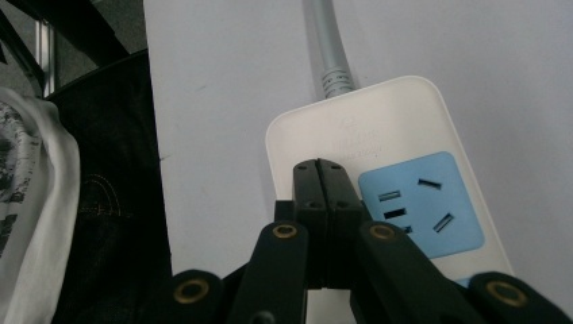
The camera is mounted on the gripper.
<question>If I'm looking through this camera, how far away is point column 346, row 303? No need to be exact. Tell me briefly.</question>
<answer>Roughly 3 in.</answer>
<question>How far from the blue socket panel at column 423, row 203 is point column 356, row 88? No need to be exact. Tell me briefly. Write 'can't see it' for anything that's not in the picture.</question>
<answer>They're about 3 in apart.</answer>
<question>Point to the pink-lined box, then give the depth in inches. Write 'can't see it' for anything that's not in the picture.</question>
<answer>can't see it</answer>
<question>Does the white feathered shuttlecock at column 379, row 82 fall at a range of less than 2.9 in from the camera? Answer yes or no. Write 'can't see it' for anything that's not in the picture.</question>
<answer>can't see it</answer>
